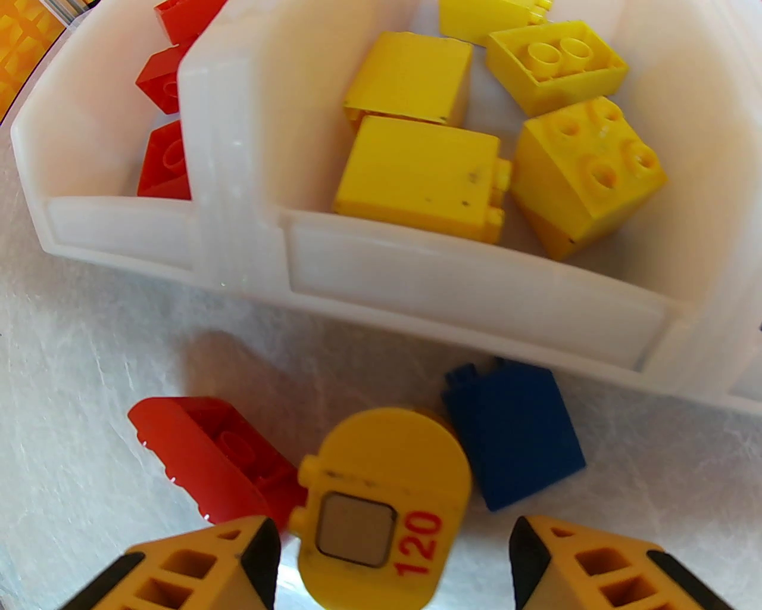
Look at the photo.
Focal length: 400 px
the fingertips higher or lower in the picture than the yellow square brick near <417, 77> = Lower.
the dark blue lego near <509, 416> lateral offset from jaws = 1.3 inches to the right.
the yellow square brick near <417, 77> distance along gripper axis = 2.7 inches.
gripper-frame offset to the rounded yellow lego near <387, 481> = 0.1 inches to the left; 0.4 inches up; 0.3 inches forward.
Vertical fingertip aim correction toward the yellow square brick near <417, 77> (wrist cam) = Up.
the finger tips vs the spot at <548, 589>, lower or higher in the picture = Higher.
